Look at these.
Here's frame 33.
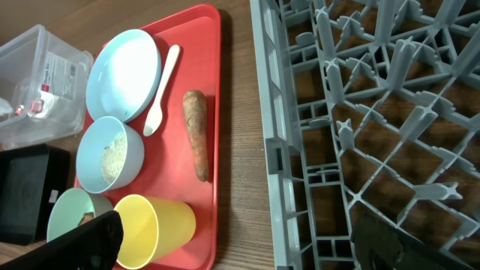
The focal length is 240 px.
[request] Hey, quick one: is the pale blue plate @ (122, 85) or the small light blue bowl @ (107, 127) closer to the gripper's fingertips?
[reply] the small light blue bowl
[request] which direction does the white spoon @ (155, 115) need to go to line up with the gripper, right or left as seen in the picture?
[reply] right
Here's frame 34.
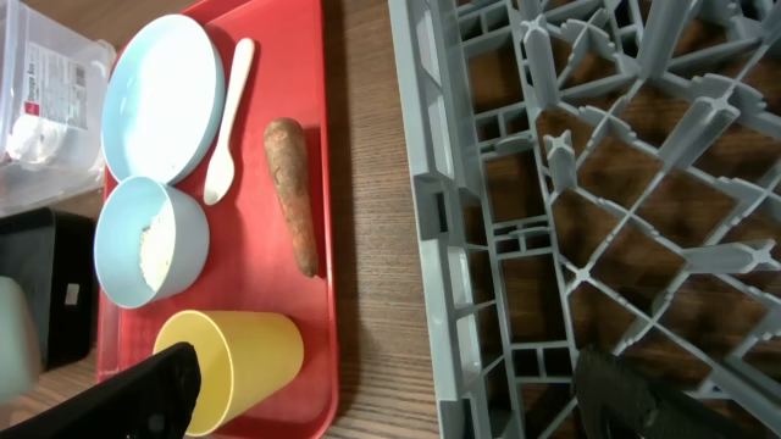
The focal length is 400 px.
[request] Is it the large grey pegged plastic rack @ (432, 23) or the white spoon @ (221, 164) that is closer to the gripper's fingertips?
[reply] the large grey pegged plastic rack
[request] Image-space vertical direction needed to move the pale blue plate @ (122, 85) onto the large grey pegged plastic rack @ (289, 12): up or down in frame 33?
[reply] up
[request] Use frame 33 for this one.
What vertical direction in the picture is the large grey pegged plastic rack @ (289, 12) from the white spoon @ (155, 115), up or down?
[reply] up
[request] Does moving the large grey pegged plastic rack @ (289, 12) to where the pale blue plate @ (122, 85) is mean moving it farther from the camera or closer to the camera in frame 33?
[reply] farther
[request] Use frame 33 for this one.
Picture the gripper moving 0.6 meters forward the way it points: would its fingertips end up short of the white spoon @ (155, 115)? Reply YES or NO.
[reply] NO
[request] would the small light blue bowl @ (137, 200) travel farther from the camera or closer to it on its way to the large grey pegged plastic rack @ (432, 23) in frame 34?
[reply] closer
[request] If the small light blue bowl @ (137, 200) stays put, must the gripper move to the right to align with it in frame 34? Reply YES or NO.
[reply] NO
